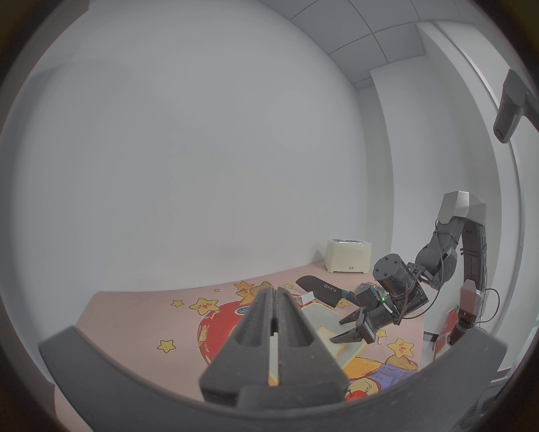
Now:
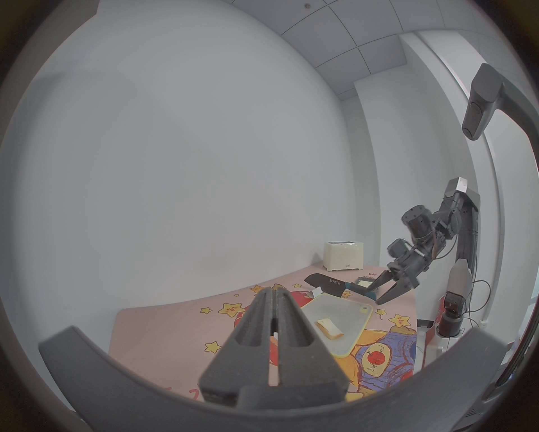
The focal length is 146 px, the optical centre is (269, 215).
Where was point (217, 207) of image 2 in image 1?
[201, 192]
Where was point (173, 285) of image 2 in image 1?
[149, 273]
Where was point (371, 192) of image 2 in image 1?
[385, 189]
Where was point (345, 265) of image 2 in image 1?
[348, 267]
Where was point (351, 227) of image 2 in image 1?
[361, 226]
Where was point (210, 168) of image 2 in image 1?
[196, 148]
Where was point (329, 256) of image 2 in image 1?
[331, 256]
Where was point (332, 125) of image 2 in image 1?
[345, 114]
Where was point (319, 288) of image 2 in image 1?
[311, 293]
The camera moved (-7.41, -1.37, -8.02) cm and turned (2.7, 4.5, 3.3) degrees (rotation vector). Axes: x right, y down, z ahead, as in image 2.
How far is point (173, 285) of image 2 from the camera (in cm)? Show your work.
In image 1: (149, 273)
Lens distortion: too large to triangulate
Depth by eye ~ 39.5 cm
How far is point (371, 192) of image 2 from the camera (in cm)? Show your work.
In image 1: (385, 189)
Lens distortion: too large to triangulate
Depth by eye ~ 148.9 cm
